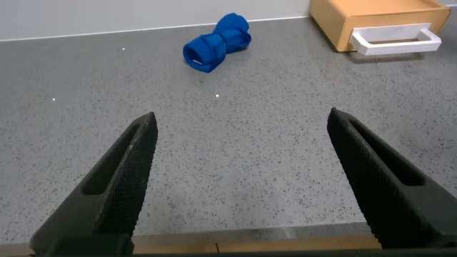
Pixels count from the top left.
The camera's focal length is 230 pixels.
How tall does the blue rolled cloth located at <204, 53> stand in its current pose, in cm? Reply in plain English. It's 5.4 centimetres tall.
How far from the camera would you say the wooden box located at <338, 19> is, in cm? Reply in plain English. Roughly 47.0 centimetres.
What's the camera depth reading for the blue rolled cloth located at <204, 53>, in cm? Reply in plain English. Somewhere near 45.8 centimetres.
